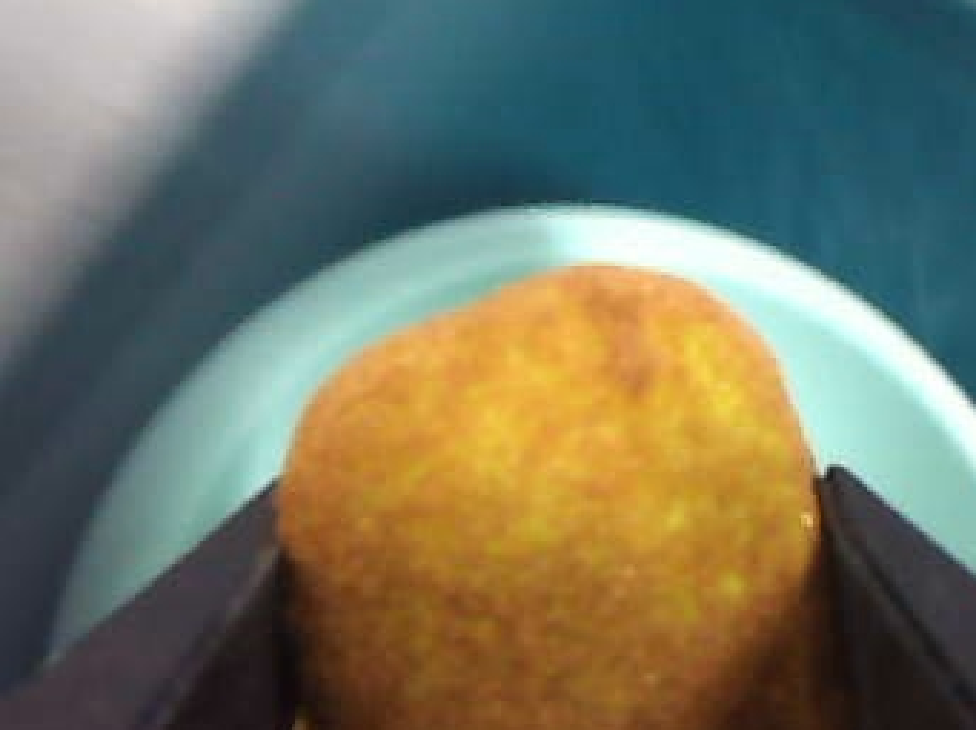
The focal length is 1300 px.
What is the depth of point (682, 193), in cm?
22.9
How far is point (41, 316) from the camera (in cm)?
21.5
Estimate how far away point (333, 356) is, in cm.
16.9
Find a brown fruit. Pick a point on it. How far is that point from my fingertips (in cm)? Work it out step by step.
Where the fingertips would meet: pixel (579, 511), depth ≈ 12.3 cm
Brown fruit: pixel (550, 513), depth ≈ 9.6 cm
Ahead = object depth − fingertip depth = 9.6 − 12.3 = -2.7 cm
Right of the fingertips ≈ -0.2 cm
Down from the fingertips ≈ -0.6 cm
Total distance = √(ahead² + right² + down²) = √((-2.7)² + (-0.2)² + (-0.6)²) = 2.8 cm
